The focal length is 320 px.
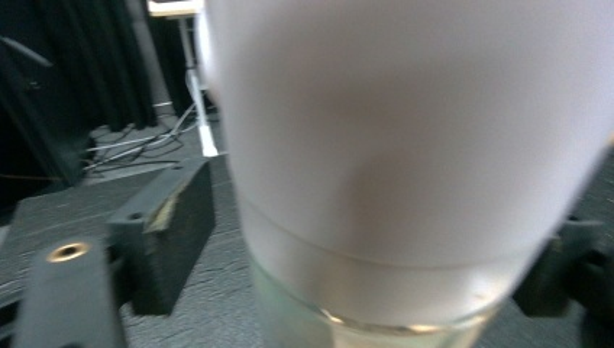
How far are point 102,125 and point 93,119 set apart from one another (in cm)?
5.1

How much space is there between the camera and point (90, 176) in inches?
57.51

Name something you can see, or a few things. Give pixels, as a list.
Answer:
- jar [406, 145]

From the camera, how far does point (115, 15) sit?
155.2 cm

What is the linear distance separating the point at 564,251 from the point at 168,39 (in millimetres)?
1908

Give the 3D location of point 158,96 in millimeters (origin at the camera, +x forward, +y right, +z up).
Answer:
(1817, -863, 452)

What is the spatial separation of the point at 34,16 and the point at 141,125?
0.65 meters

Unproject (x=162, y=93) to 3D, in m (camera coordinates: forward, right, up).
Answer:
(1.818, -0.838, 0.469)

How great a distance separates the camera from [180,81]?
1771mm

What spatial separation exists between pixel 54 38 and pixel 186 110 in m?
0.68

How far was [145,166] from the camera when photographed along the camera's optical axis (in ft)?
4.98

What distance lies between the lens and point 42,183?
139.6 centimetres

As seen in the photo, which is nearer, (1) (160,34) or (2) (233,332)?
(2) (233,332)

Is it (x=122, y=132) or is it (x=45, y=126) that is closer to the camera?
(x=45, y=126)

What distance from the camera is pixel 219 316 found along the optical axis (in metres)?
0.29

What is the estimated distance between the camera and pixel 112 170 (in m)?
1.49

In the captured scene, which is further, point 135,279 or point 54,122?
point 54,122

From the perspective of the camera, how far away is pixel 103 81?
1.67 metres
